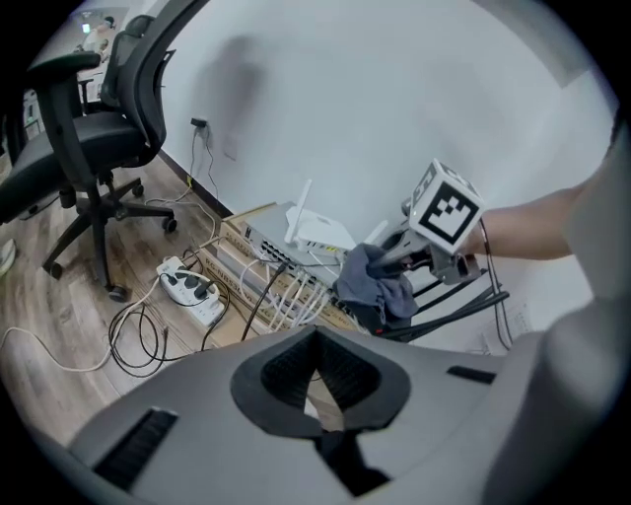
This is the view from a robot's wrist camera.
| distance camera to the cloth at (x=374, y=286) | 22cm |
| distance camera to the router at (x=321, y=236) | 32cm |
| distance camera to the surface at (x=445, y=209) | 12cm |
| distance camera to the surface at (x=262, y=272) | 34cm |
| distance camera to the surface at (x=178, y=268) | 34cm |
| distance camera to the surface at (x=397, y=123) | 29cm |
